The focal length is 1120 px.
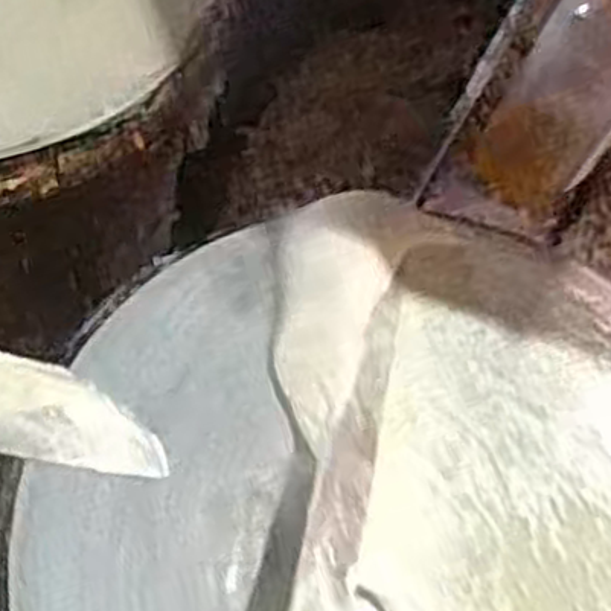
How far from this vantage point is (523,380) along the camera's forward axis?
23.36 inches

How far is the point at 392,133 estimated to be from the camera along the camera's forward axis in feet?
2.987

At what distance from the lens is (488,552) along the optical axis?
21.57 inches

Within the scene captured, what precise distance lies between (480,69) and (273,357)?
9.61 inches

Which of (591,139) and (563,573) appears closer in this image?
(563,573)

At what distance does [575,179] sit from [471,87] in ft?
0.446

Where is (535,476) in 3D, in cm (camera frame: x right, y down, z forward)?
(11.1, 8.3, 57.0)

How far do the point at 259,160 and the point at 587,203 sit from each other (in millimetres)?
265

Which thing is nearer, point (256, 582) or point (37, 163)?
point (256, 582)

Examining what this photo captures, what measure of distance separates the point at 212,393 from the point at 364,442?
0.080 meters

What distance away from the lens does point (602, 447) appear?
587 mm

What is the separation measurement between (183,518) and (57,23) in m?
0.300

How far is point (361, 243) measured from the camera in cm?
58.8

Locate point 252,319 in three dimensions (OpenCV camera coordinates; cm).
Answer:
(-2.8, 0.7, 57.9)

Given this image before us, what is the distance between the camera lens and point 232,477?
0.542m

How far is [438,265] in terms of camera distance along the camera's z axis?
61.4cm

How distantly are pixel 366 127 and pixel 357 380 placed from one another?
16.27 inches

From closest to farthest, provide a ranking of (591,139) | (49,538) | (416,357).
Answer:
(49,538) < (416,357) < (591,139)

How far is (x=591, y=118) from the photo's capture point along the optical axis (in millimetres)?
738

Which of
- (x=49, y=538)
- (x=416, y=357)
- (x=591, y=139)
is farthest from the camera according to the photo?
(x=591, y=139)

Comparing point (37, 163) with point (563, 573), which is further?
point (37, 163)

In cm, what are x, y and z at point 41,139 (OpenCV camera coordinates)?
(-14.7, -9.3, 60.9)

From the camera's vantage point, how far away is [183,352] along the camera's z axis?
0.572 meters
